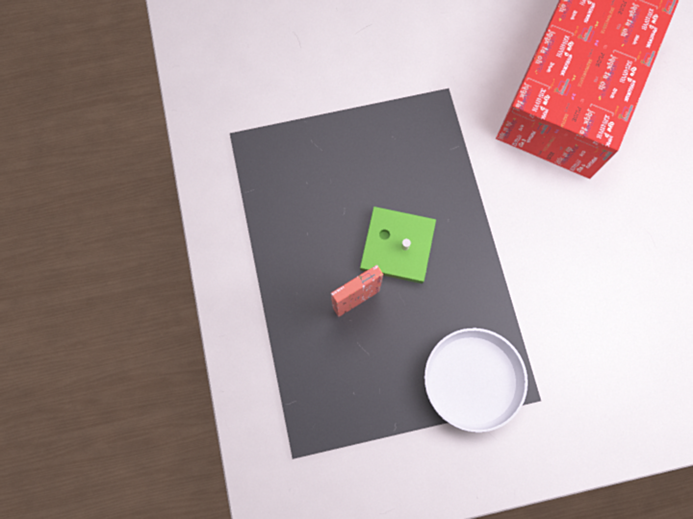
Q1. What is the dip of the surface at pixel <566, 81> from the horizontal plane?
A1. about 0°

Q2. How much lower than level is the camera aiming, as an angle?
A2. about 76°

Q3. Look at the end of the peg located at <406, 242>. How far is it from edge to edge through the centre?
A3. about 1.0cm

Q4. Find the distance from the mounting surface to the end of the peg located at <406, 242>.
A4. about 1.8cm

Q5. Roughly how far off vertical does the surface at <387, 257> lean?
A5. about 90°

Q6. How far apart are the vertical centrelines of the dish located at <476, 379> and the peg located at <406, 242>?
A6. about 18.1cm

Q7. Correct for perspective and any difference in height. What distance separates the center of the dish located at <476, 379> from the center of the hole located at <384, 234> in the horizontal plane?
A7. about 20.7cm

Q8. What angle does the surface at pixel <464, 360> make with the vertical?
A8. about 90°

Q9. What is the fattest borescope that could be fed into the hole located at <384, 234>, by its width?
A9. about 1.4cm

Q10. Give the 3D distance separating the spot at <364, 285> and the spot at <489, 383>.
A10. about 20.2cm

